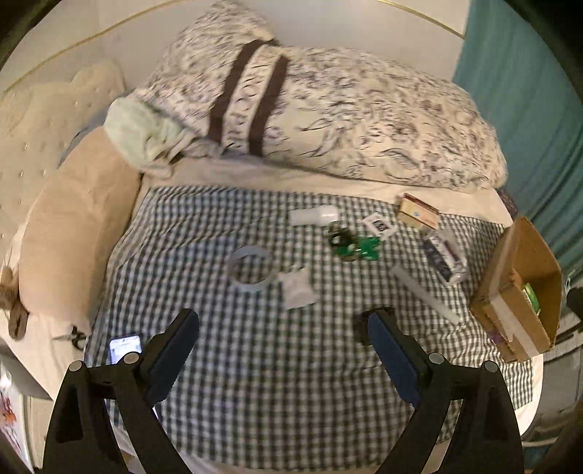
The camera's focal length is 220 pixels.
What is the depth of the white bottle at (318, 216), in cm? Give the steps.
True size ≈ 10.1 cm
Endpoints: (289, 219), (339, 214)
Size in the image = √((339 - 289)² + (219 - 214)²) = 50 px
Distance from the camera = focal length × true size / size in the image = 220 × 10.1 / 50 = 44.4 cm
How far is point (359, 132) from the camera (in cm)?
42.4
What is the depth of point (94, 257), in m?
0.338
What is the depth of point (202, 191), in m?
0.487
